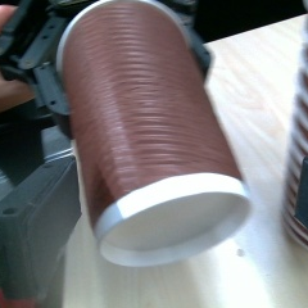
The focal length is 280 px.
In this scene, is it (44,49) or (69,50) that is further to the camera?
(44,49)

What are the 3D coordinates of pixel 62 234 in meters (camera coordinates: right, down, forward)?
(-0.027, 0.024, 0.084)

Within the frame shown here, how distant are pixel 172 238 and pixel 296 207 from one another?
5.1 centimetres

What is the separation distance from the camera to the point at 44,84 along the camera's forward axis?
14.8cm

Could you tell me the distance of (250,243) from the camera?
229 millimetres

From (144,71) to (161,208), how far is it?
57mm

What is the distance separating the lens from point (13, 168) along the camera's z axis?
0.462m

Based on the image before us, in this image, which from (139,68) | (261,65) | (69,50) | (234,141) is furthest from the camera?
(261,65)

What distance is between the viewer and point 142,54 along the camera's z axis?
0.120m

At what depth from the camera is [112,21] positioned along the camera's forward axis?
12.9 cm

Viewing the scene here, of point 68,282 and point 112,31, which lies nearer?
point 112,31

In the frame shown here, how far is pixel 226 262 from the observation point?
0.730ft

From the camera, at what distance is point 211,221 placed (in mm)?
115

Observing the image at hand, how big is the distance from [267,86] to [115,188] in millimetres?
348

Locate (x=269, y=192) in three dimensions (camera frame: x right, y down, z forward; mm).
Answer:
(108, 37, 260)

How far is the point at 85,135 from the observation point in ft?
0.382

